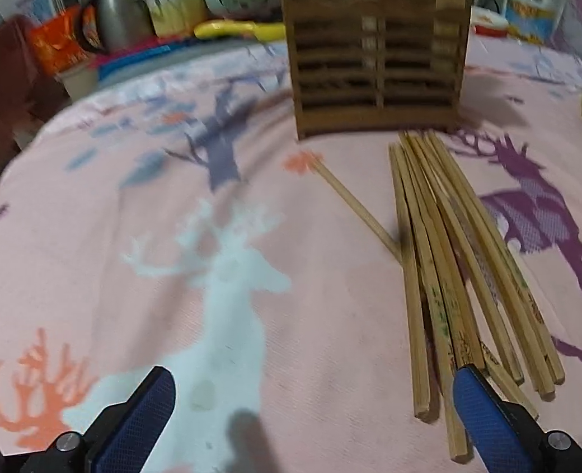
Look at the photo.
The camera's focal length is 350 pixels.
**Question:** Would you say the wooden holder located at (377,42) is behind the chopsticks located at (453,261), depth-wise, from the camera's view? (yes/no)
**Answer:** yes

**Question:** What's the distance to point (240,413) from the camera position, in centimetres?
**Answer:** 13.1 cm

**Question:** farther from camera: point (416,314) or point (373,68)?
**Answer:** point (373,68)

